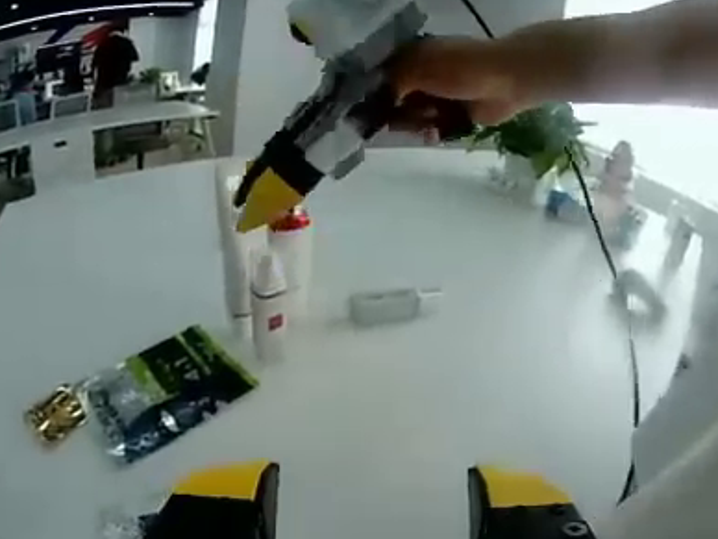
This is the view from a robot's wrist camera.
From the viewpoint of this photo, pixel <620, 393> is 37.4 centimetres away.
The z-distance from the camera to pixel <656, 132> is 174.2 centimetres.
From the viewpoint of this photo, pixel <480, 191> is 105.6 centimetres away.
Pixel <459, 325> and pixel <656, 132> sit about 227.0 centimetres from each other.
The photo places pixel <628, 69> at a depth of 17.2 centimetres.
